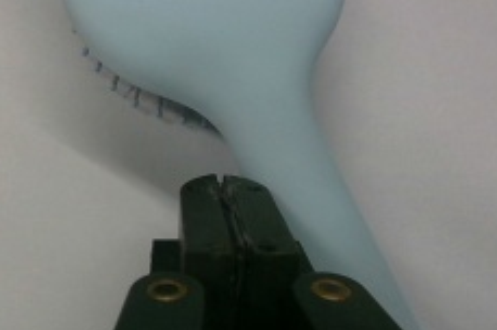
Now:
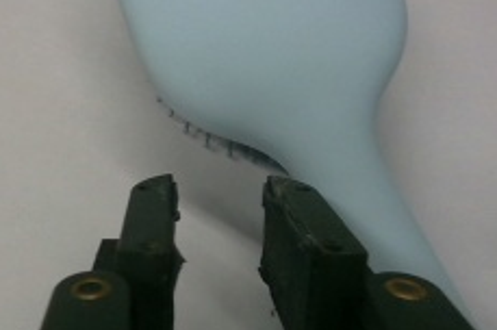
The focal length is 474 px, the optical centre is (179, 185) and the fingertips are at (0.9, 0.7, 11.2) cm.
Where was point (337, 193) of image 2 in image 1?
[272, 158]
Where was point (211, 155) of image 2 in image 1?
[143, 116]
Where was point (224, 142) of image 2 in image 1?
[155, 100]
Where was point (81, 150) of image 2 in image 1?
[2, 109]
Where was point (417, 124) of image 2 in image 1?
[352, 90]
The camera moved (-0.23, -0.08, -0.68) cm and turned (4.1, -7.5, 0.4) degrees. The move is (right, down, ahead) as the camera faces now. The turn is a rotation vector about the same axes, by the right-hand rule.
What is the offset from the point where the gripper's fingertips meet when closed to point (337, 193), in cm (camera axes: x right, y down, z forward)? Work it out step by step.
Same point in image 1: (272, 158)
Lens distortion: small
Corrected for the turn = (272, 158) rotated by (-4.1, 7.5, -0.4) degrees = (338, 191)
Disparity in y = 191 - 193 = -2 px, too small to triangulate
Depth ≈ 10.5 cm
Right of the camera = (x - centre x) * depth / focal length = (337 - 179) * 10.5 / 474 = 3.5 cm
Down from the camera = (y - centre y) * depth / focal length = (193 - 185) * 10.5 / 474 = 0.2 cm
From the fingertips = (right, down, depth) - fingertips = (3.5, 0.2, 10.5) - (0.9, 0.7, 11.2) = (2.6, -0.5, -0.7) cm
Is that point where the fingertips would close? maybe
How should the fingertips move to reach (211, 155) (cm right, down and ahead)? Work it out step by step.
Same point in image 1: (143, 116)
Lens distortion: small
Corrected for the turn = (143, 116) rotated by (-4.1, 7.5, -0.4) degrees = (205, 150)
Disparity in x = 205 - 211 = -6 px, too small to triangulate
Depth ≈ 14.7 cm
Right of the camera = (x - centre x) * depth / focal length = (211 - 179) * 14.7 / 474 = 1.0 cm
Down from the camera = (y - centre y) * depth / focal length = (155 - 185) * 14.7 / 474 = -0.9 cm
From the fingertips = (right, down, depth) - fingertips = (1.0, -0.9, 14.7) - (0.9, 0.7, 11.2) = (0.1, -1.6, 3.5) cm
Is that point where the fingertips would close? no
